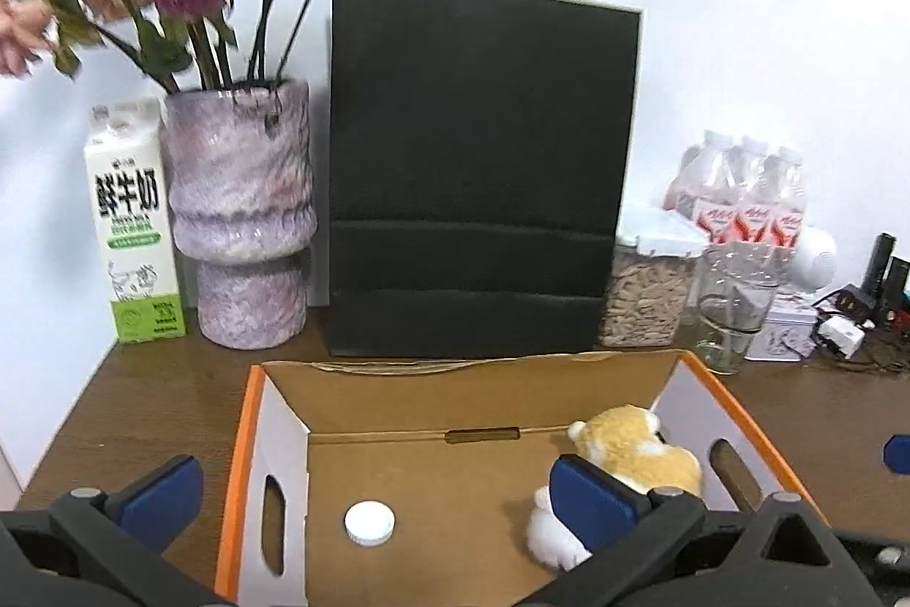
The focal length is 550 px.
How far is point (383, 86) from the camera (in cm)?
40.7
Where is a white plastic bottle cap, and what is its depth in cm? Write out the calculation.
Location: (367, 520)
Endpoints: (344, 523), (394, 523)
Span in pixels = 394 - 344 = 50 px
Real span ~ 3.1 cm
Distance from the camera = focal length * real span / span in pixels = 550 * 3.1 / 50 = 34.1 cm
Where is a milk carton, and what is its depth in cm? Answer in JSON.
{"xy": [123, 157], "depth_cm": 43.7}
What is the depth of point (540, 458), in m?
0.390
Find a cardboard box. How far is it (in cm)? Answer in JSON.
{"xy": [453, 444], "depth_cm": 40.5}
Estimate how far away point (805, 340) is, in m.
0.491
